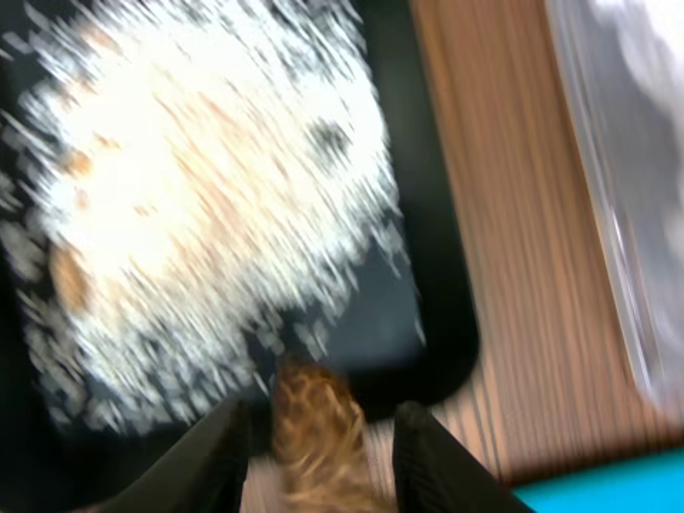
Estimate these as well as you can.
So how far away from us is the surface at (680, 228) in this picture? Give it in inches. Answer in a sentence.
The camera sees the surface at (680, 228) at a depth of 9.0 in.
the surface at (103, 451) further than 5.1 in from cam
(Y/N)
Y
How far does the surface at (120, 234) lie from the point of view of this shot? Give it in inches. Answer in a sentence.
The distance from the camera to the surface at (120, 234) is 7.6 in.
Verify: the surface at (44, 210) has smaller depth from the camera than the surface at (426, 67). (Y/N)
Y
